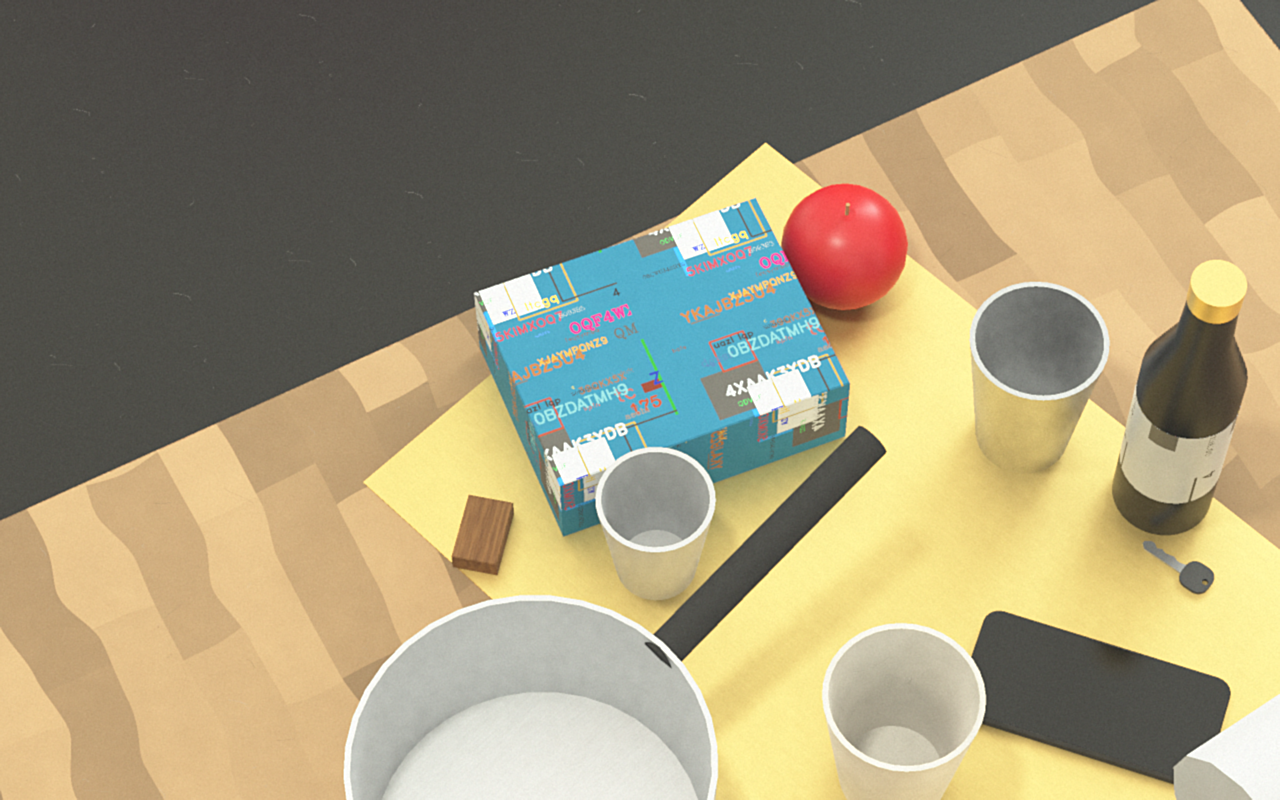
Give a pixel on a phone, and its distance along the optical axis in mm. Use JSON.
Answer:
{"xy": [1095, 696], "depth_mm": 1802}

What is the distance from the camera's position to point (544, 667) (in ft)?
5.856

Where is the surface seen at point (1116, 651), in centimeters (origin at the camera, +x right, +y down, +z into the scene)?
(27.7, 14.6, 181.6)

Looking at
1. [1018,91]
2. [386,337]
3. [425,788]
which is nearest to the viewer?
[425,788]

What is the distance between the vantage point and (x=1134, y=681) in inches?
71.12

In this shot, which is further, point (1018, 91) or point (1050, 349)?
point (1018, 91)

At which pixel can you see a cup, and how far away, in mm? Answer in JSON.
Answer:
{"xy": [655, 519], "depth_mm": 1857}

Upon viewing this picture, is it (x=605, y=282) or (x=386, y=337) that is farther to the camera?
(x=386, y=337)

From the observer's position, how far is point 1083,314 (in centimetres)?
182.8

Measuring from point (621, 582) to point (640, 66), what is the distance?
110.1 centimetres

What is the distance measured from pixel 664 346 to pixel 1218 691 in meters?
0.381

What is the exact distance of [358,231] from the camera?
9.126ft

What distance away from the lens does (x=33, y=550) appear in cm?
186.8

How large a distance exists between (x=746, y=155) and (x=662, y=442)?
1.026 metres

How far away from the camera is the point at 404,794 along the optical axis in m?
1.779

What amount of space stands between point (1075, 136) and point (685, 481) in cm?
38.9

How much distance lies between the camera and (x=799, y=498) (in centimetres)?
172.6

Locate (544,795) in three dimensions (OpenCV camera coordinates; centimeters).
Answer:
(-5.4, 22.5, 177.8)

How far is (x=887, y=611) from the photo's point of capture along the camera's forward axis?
1840mm
